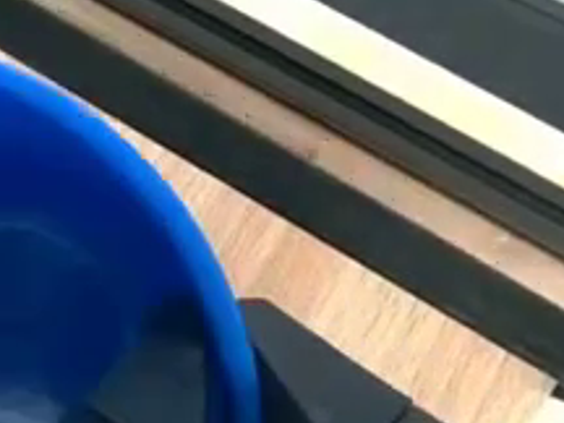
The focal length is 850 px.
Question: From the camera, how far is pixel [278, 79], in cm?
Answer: About 32.3 centimetres from the camera.

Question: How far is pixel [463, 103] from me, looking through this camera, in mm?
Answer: That's 339 millimetres.

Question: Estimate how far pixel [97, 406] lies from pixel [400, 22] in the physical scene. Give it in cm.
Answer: Somewhere around 70.1 centimetres.

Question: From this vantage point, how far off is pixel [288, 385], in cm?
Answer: Close to 8.2 centimetres.

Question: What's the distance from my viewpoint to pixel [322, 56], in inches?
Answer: It's about 12.9 inches away.

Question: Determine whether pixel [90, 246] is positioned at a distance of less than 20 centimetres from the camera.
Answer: Yes.

